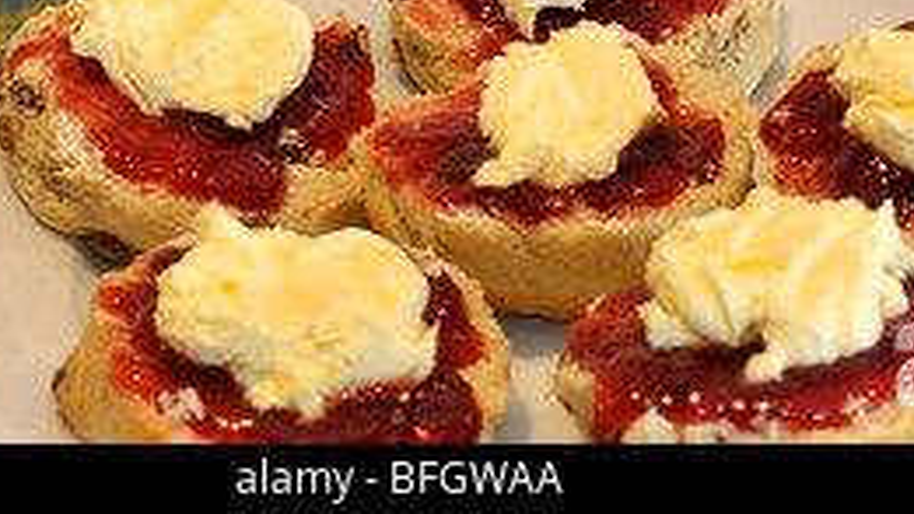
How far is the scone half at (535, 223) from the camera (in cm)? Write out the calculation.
Opposite edges: (369, 223), (755, 118)
Real size ≈ 6.8 cm
Apparent size = √((755 - 369)² + (223 - 118)²) = 400 px
Focal length ≈ 3190 px
Depth = focal length · real size / apparent size = 3190 · 6.8 / 400 = 54.2 cm
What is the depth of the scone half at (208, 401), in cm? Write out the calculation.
Opposite edges: (54, 373), (510, 379)
Real size ≈ 7.2 cm
Apparent size = √((510 - 54)² + (379 - 373)²) = 456 px
Depth = focal length · real size / apparent size = 3190 · 7.2 / 456 = 50.4 cm
